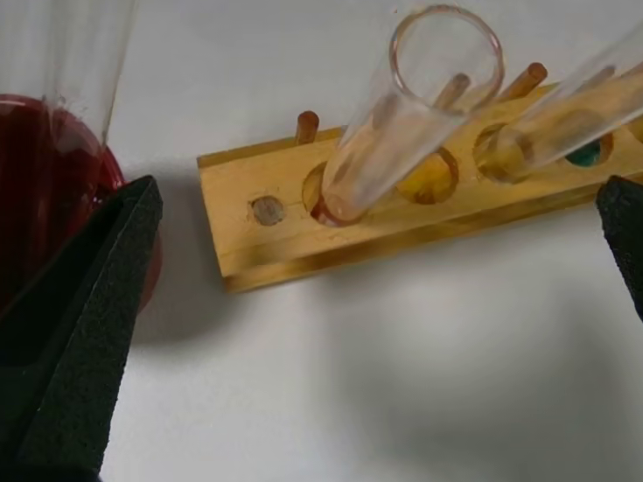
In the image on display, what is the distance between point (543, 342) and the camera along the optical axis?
27.0 cm

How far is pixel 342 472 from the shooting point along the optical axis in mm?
251

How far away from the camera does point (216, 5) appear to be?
28.1cm

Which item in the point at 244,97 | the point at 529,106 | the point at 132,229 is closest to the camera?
the point at 132,229

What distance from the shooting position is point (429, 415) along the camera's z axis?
25.9 centimetres

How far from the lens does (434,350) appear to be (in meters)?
0.265

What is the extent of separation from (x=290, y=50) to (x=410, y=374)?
0.553 ft

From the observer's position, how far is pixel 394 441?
0.255 m

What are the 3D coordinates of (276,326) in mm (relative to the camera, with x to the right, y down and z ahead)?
(-20, 39, 259)

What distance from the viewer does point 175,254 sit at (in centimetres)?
25.9

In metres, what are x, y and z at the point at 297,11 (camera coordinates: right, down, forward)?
(-0.012, -0.118, 0.285)

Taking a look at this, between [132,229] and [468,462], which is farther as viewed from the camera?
[468,462]

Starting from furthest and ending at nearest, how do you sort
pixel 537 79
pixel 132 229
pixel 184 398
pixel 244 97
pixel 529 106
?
pixel 244 97 > pixel 184 398 > pixel 537 79 > pixel 529 106 > pixel 132 229

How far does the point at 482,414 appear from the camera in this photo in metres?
0.261

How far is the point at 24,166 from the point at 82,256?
11.9cm

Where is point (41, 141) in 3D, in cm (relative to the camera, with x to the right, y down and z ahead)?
(-9.1, -3.3, 18.4)

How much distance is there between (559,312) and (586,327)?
1.5 cm

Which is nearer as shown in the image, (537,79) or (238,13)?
(537,79)

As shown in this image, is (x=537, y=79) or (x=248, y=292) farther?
(x=248, y=292)

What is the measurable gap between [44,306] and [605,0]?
331mm

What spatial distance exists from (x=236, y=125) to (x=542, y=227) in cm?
16.0

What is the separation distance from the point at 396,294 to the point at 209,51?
15.1 centimetres

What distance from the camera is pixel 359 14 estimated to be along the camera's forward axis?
28.8 centimetres
